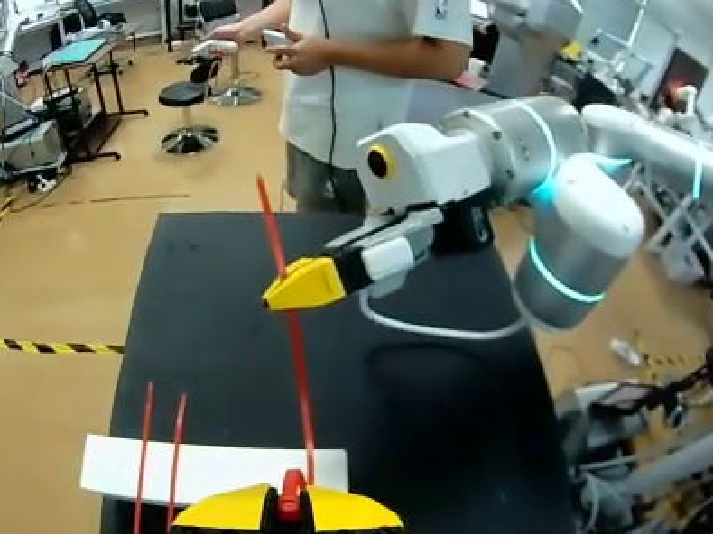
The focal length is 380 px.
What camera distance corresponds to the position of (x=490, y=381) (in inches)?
22.53

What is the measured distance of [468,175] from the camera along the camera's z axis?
27.4cm

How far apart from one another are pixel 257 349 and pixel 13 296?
159.3cm

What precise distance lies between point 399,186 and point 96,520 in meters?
1.305

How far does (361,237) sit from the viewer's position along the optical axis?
29.2 centimetres

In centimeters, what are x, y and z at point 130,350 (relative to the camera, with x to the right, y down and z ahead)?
(-32.8, 11.7, 47.9)

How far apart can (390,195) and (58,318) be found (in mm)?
1596

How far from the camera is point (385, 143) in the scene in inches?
10.60

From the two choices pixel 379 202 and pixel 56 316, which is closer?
pixel 379 202

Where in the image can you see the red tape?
(300,367)

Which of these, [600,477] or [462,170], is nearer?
[462,170]

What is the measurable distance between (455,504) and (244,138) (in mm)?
2337

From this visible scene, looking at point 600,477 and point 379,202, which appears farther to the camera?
point 600,477

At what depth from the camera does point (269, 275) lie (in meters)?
0.622

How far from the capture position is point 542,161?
0.333m

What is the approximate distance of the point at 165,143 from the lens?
2094 millimetres

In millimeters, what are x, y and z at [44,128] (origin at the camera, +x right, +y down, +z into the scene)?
(-1792, -935, 1622)

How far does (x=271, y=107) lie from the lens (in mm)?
2613
